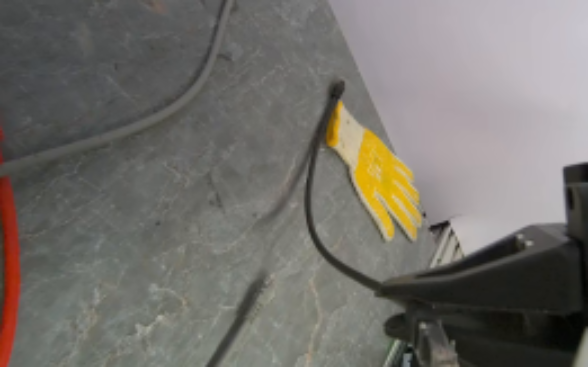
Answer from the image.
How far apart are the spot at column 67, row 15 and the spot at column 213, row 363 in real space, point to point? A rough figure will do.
25cm
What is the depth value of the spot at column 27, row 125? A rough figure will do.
27cm
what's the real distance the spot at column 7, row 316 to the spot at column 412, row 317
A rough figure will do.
20cm
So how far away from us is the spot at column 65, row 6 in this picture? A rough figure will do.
31cm
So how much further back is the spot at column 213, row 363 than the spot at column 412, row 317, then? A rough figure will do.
15cm
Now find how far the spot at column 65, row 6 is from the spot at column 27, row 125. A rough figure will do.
9cm
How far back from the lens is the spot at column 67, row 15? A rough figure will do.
31cm
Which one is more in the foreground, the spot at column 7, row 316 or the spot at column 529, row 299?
The spot at column 529, row 299
